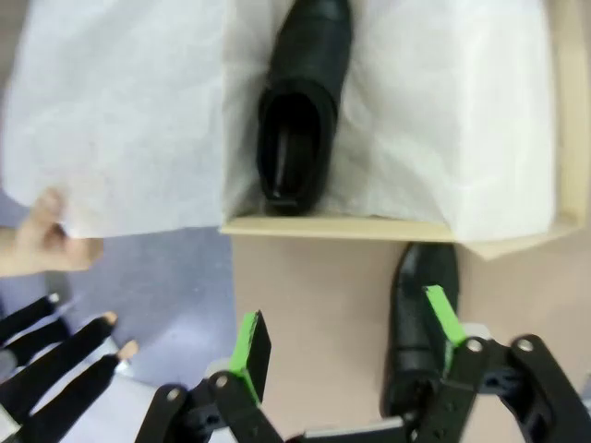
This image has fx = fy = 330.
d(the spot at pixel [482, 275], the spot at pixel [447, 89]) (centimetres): 24.3
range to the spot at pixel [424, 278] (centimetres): 35.1
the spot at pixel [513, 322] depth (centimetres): 38.2
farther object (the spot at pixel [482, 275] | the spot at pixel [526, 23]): spot at pixel [482, 275]
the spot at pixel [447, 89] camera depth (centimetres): 23.7
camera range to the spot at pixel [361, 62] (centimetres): 31.1
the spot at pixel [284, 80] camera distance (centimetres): 26.6
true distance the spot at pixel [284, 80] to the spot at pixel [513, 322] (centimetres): 40.9
